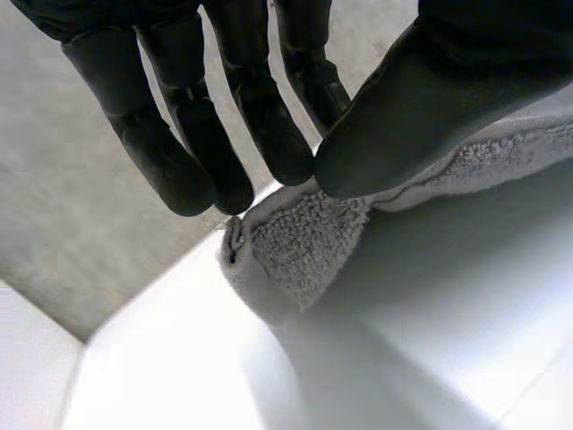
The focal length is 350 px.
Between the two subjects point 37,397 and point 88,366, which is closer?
point 37,397

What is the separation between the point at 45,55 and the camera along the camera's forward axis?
50.9cm

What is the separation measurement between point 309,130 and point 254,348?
0.478 meters

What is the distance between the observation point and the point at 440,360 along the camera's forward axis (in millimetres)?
199

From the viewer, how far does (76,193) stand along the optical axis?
557 millimetres

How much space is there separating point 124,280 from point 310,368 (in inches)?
18.39

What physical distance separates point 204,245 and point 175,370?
27.7cm

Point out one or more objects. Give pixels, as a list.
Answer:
- cloth [305,243]

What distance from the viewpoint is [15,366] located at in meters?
0.429

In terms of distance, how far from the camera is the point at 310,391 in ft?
0.771

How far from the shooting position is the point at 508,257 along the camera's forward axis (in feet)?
0.734

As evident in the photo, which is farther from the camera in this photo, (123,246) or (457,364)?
(123,246)

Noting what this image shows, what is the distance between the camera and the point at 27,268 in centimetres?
55.1

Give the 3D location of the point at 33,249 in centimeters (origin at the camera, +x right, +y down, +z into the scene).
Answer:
(-40.0, 5.0, 54.9)

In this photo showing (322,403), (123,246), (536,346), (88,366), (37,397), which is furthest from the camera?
(123,246)

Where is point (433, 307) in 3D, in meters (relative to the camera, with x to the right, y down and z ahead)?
(0.095, 0.059, 0.228)

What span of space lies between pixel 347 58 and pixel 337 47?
3.1cm

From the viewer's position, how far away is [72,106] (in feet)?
1.749
